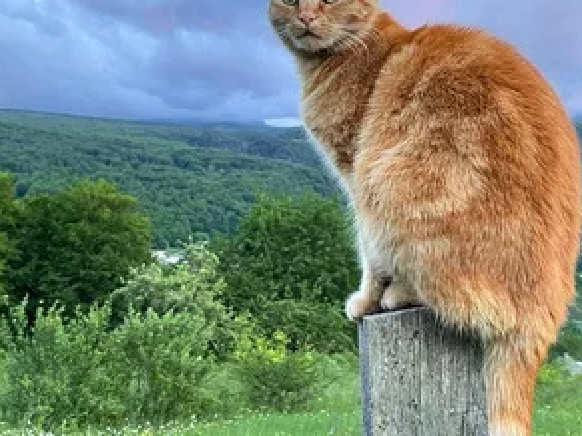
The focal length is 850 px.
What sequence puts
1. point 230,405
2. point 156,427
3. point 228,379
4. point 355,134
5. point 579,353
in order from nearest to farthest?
point 355,134, point 156,427, point 230,405, point 228,379, point 579,353

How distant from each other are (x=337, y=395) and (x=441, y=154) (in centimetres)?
1953

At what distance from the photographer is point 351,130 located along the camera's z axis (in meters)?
3.62

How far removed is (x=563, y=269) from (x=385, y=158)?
2.39 feet

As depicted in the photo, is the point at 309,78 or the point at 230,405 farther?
the point at 230,405

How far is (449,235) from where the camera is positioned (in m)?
2.71

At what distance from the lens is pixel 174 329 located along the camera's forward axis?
1655 cm

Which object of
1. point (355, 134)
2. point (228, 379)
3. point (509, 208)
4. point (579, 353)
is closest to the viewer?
point (509, 208)

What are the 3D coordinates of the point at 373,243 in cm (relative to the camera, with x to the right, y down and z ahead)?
(29, 9, 298)

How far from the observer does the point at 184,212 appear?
67100mm

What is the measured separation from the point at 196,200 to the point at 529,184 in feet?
226

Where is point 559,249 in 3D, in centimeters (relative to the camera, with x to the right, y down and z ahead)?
(92, 11, 288)

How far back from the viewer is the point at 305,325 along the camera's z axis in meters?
38.6

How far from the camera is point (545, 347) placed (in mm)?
2706

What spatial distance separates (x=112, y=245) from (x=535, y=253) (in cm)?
4042

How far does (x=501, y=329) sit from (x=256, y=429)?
11.1 meters

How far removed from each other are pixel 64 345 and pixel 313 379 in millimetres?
6382

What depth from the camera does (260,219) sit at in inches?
1692

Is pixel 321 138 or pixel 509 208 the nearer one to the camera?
pixel 509 208

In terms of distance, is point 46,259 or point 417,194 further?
point 46,259

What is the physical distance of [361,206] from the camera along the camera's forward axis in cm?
305

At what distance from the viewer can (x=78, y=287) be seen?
137 feet

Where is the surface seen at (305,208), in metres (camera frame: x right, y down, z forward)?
(0.80, -0.54, 43.73)
